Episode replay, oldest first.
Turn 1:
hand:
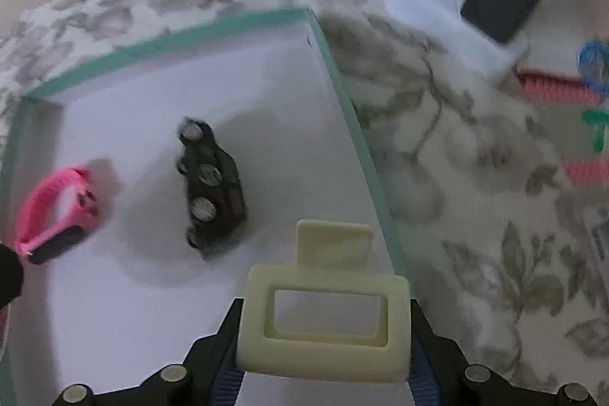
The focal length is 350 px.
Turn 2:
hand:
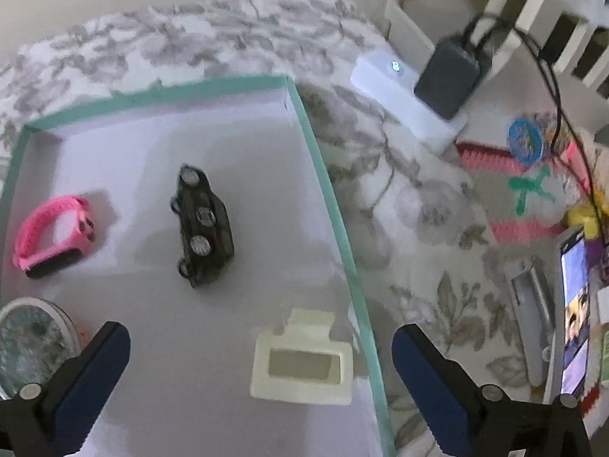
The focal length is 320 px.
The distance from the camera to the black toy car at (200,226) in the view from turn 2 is 17.0 cm.
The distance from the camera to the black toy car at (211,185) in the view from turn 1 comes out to 15.6 cm.
